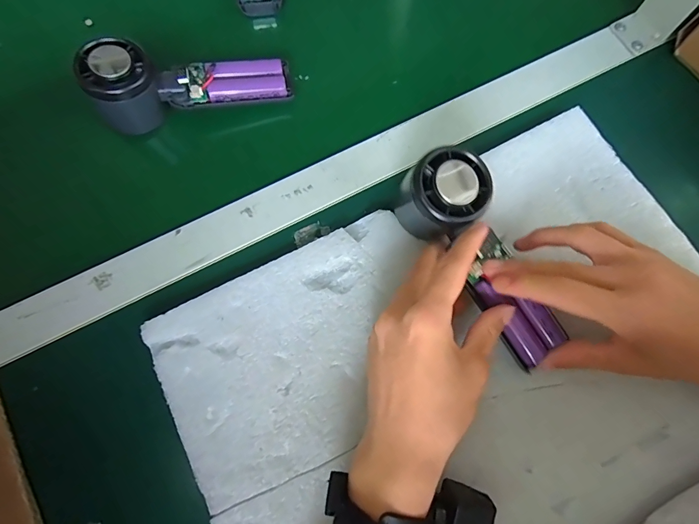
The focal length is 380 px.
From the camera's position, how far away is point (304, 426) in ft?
0.865

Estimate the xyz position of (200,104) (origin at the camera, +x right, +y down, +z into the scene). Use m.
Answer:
(-0.128, -0.135, 0.327)

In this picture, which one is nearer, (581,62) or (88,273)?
(88,273)

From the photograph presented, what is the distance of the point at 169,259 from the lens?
12.04 inches

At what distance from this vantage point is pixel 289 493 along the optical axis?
9.92 inches

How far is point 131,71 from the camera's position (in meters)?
0.300

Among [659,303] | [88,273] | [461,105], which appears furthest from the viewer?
[461,105]

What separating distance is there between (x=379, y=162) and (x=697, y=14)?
307mm

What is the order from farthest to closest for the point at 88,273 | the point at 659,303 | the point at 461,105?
the point at 461,105
the point at 88,273
the point at 659,303

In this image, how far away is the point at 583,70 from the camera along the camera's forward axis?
14.61 inches

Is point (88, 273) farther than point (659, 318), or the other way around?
point (88, 273)

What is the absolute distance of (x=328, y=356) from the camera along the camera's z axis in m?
0.279

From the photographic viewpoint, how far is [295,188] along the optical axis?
12.73 inches

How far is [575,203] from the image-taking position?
310mm

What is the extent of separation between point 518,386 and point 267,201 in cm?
24.0

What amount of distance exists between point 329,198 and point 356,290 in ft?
0.276

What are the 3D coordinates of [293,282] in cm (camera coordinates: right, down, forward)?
(-4.2, 1.5, 29.0)

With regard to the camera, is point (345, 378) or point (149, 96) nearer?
point (345, 378)

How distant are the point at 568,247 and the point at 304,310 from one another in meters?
0.190

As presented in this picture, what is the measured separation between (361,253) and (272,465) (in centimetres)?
16.2

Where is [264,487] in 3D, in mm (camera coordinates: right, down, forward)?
(-56, 150, 254)

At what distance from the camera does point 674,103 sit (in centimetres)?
35.4

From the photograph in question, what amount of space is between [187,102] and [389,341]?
26.3 centimetres
